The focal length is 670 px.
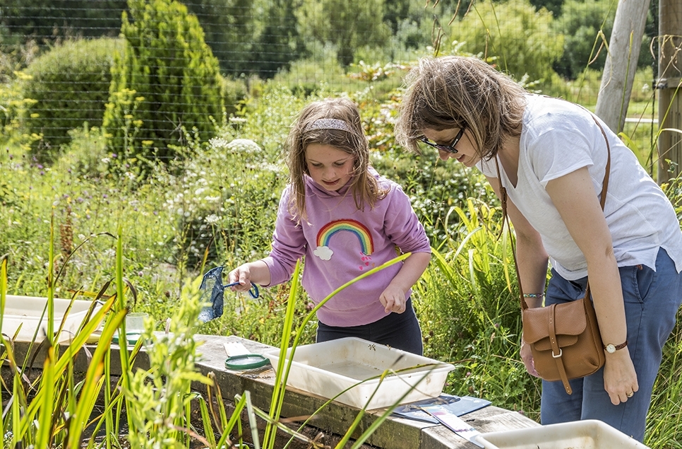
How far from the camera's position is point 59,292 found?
3.60m

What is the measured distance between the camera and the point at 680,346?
2332 mm

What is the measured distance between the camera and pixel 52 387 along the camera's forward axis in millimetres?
818

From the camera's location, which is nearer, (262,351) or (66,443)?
(66,443)

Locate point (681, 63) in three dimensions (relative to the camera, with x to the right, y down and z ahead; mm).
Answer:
(1609, -757, 3184)

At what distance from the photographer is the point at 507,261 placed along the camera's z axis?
2660 mm

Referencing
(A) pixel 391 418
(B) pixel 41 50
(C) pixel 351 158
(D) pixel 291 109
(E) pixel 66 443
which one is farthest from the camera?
(B) pixel 41 50

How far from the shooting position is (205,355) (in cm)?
215

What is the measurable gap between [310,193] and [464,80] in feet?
2.39

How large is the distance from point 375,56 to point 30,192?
523 inches

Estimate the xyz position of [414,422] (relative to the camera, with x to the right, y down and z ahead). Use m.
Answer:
(0.17, 0.45, 1.55)

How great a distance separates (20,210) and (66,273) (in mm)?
940

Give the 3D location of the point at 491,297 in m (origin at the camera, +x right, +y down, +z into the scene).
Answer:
(0.62, 0.30, 2.78)

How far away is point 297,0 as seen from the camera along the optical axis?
21.7m

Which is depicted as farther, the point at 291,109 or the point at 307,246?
the point at 291,109

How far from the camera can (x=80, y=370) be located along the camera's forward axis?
2.26m

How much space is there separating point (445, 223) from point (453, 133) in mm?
1565

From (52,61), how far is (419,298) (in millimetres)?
9727

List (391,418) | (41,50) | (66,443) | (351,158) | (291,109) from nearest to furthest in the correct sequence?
(66,443) → (391,418) → (351,158) → (291,109) → (41,50)

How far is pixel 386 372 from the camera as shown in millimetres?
948

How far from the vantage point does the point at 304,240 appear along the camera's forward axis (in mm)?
2229

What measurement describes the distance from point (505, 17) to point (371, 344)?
1538 cm

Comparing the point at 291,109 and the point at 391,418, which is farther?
the point at 291,109
